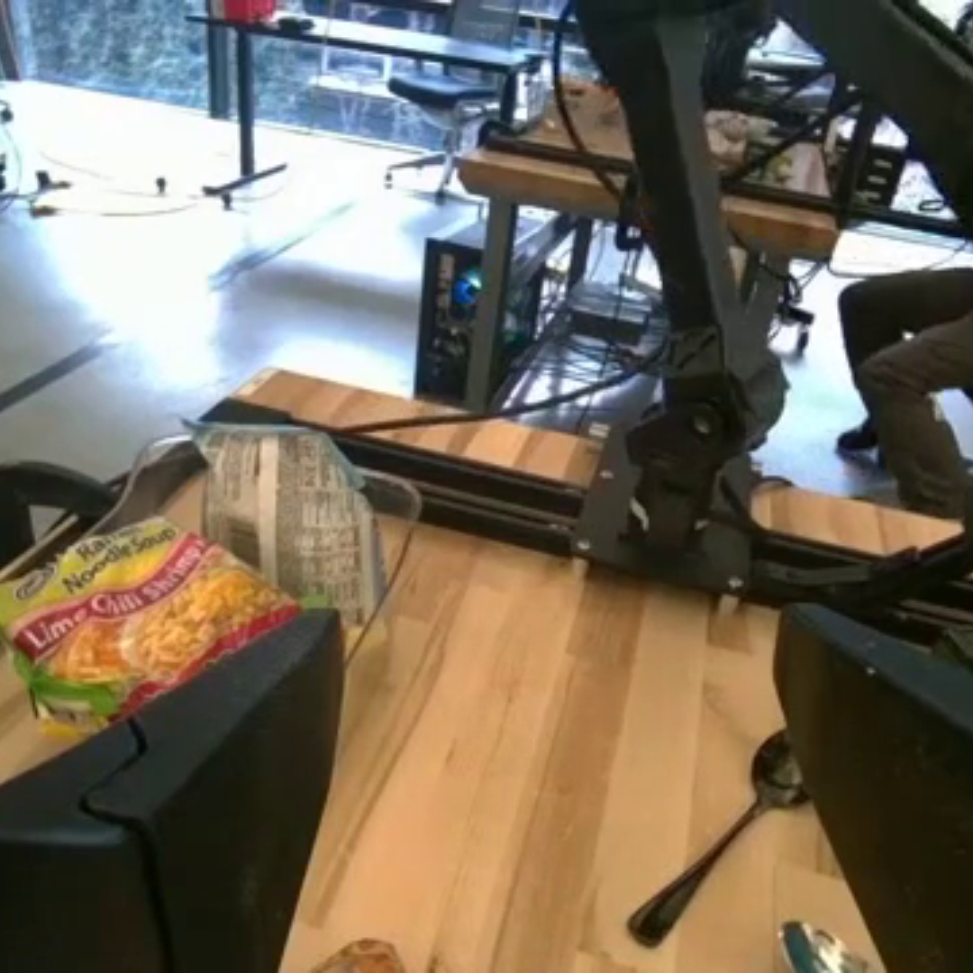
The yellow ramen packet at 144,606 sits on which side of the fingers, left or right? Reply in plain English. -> To reach the yellow ramen packet at 144,606, the hand has to go left.
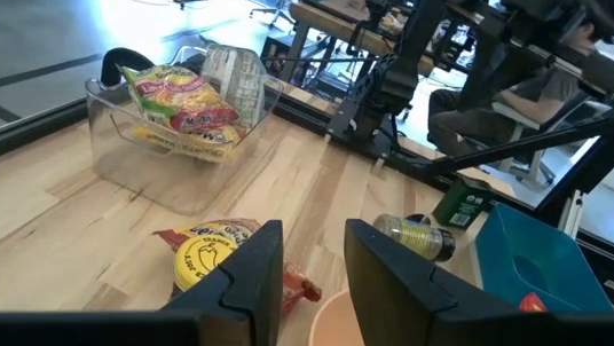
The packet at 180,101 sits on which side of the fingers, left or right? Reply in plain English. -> To reach the packet at 180,101, the hand has to go left.
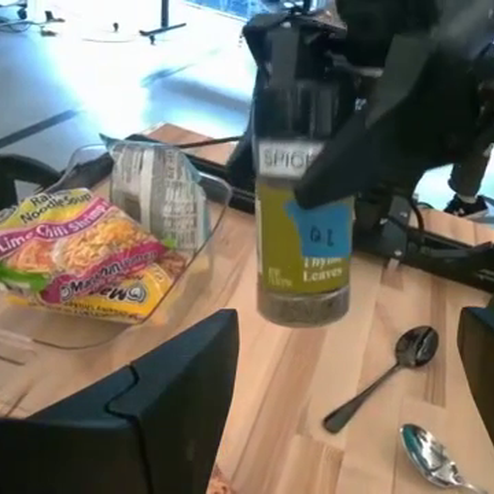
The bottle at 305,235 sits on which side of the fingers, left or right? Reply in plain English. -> To reach the bottle at 305,235, the hand has to go left.
